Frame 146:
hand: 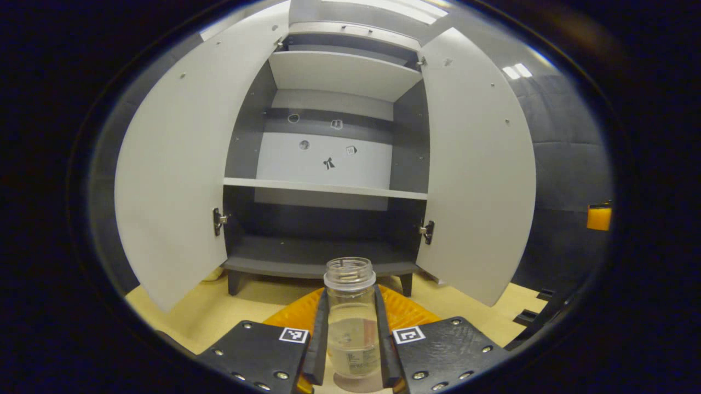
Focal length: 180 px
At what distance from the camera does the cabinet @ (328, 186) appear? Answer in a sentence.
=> Seen from the camera, the cabinet @ (328, 186) lies at a depth of 330 mm.
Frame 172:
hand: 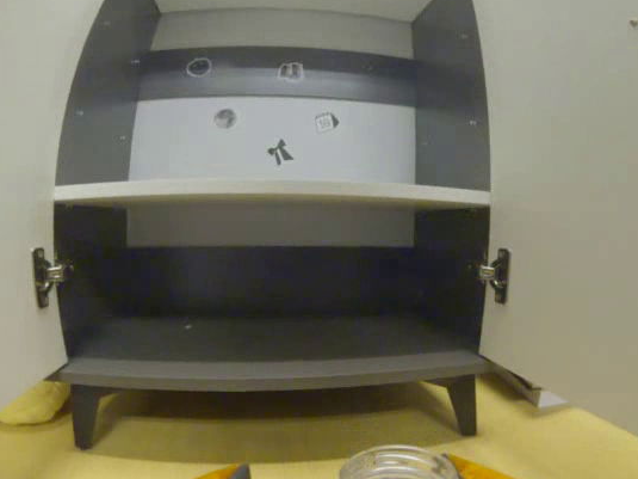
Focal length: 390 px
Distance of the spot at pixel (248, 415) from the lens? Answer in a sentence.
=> From where the picture was taken, the spot at pixel (248, 415) is about 456 mm away.
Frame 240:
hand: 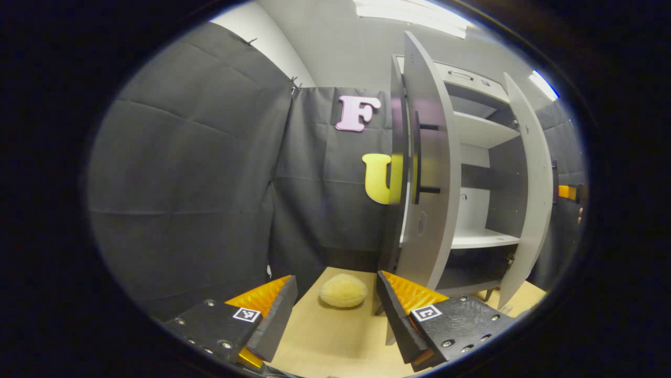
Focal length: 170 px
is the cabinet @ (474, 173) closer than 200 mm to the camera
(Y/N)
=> N.
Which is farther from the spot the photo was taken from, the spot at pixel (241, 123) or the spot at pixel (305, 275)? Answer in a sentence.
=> Given the spot at pixel (241, 123) and the spot at pixel (305, 275), the farther one from the lens is the spot at pixel (305, 275).
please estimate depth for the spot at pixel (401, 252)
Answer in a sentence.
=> The spot at pixel (401, 252) has a depth from the camera of 399 mm.
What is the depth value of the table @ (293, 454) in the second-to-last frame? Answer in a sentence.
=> The camera sees the table @ (293, 454) in the second-to-last frame at a depth of 373 mm.
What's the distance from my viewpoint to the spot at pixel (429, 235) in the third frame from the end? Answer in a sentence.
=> The depth of the spot at pixel (429, 235) in the third frame from the end is 366 mm.
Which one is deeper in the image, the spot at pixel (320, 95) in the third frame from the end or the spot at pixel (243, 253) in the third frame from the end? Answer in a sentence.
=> Measured from the camera, the farther of the spot at pixel (243, 253) in the third frame from the end and the spot at pixel (320, 95) in the third frame from the end is the spot at pixel (320, 95) in the third frame from the end.
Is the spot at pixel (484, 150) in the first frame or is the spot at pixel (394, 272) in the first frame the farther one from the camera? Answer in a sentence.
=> As for the spot at pixel (484, 150) in the first frame and the spot at pixel (394, 272) in the first frame, the farther away is the spot at pixel (394, 272) in the first frame.
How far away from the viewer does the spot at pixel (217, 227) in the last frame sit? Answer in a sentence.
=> The distance between the lens and the spot at pixel (217, 227) in the last frame is 570 mm.
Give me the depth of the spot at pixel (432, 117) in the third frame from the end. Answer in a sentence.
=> The camera is separated from the spot at pixel (432, 117) in the third frame from the end by 378 mm.
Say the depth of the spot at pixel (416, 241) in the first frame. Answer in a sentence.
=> The spot at pixel (416, 241) in the first frame has a depth from the camera of 419 mm.
